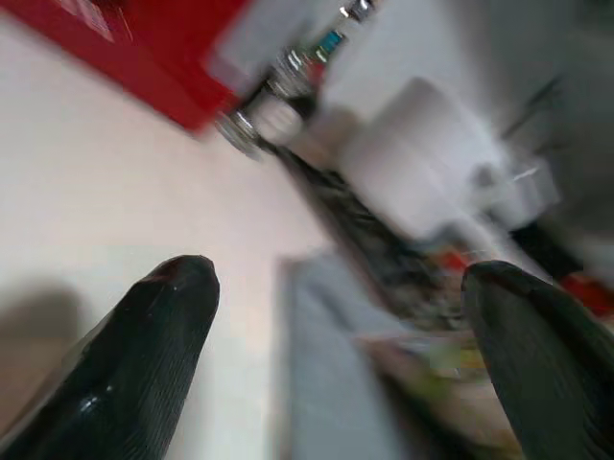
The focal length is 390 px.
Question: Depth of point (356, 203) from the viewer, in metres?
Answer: 0.548 m, roughly.

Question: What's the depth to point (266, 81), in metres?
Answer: 0.447 m or so.

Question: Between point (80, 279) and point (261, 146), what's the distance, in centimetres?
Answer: That's roughly 37.1 cm.

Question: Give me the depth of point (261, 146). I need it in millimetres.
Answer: About 488 mm from the camera.

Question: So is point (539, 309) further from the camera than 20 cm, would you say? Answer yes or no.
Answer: no

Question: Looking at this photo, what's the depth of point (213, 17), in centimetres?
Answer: It's about 28.1 cm away.

